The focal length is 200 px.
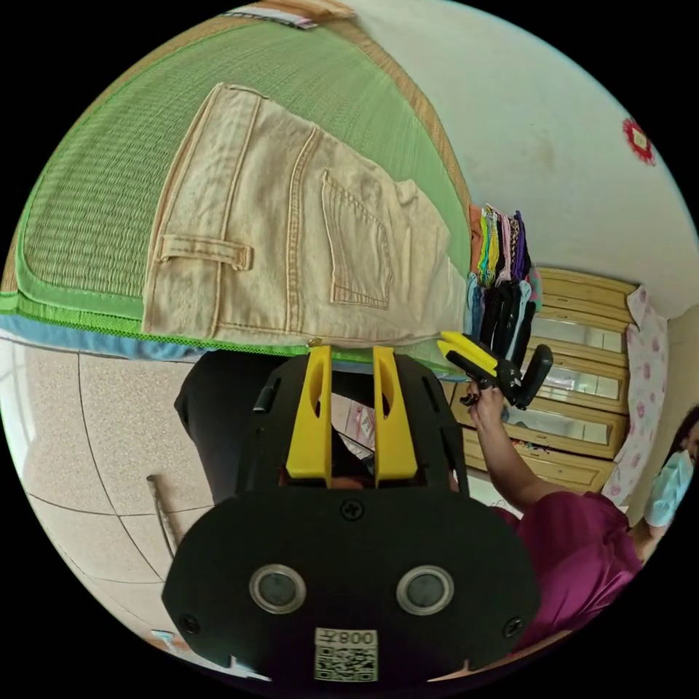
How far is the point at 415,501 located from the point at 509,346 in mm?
1351

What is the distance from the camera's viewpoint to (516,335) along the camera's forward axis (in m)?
1.01

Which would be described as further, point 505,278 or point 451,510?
point 505,278

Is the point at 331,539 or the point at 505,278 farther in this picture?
the point at 505,278

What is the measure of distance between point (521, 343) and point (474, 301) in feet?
1.37

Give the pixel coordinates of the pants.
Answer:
(292, 247)

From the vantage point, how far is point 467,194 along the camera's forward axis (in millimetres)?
1105

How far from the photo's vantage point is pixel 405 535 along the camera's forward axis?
41 millimetres

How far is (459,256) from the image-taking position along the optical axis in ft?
3.44

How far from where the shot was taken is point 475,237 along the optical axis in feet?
4.12

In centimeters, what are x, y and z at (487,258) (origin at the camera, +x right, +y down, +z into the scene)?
(95.3, -69.7, 120.2)

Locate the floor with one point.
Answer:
(87, 436)

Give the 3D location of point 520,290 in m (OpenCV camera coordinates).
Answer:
(1.025, -0.400, 0.984)

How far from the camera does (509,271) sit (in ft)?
3.72

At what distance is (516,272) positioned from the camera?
1098 mm

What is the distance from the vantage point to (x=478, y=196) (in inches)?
46.65

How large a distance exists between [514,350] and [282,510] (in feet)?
4.52

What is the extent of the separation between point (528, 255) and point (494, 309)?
56.9 cm
